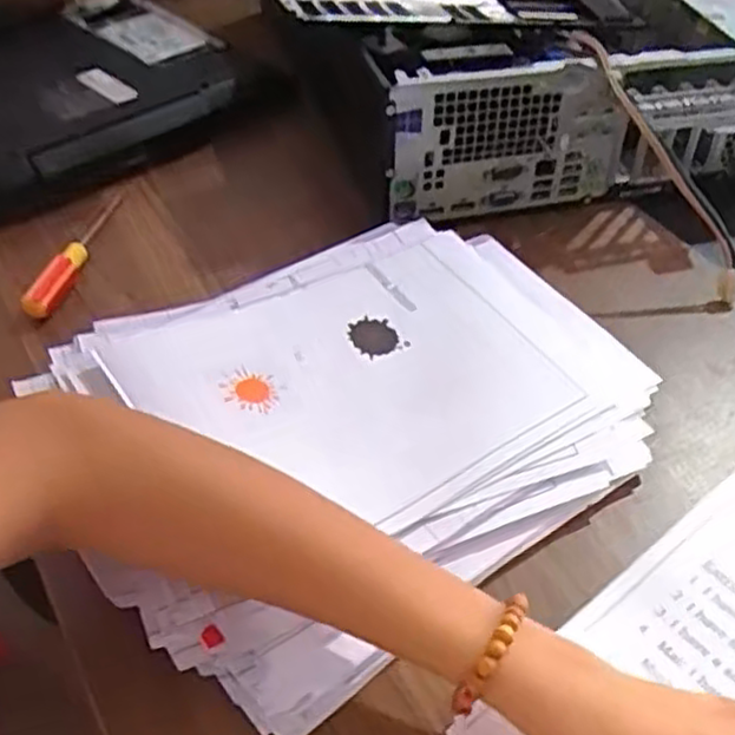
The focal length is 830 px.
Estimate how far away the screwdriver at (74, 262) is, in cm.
50.0
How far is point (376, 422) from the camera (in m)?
0.39
